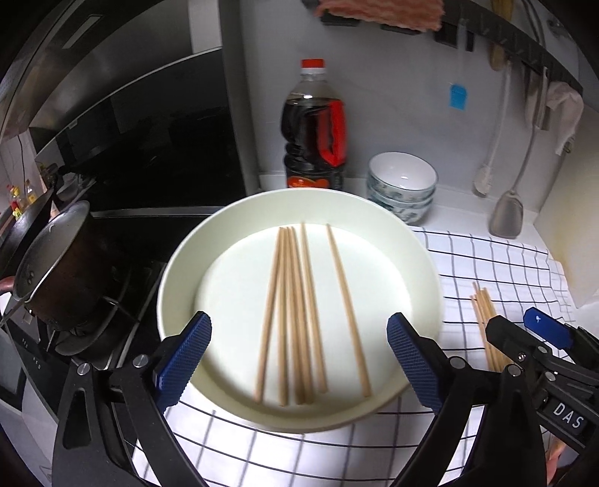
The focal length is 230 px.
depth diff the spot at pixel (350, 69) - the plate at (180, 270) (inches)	1.6
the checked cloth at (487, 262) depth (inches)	11.6
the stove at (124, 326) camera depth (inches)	9.5
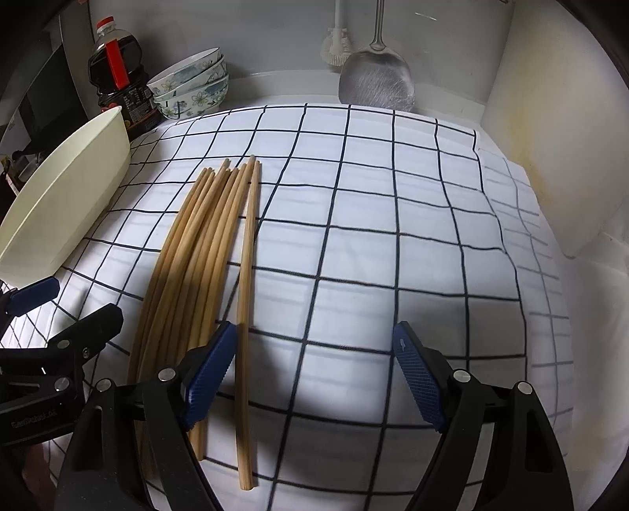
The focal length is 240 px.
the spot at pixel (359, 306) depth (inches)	5.2
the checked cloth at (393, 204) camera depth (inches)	6.7
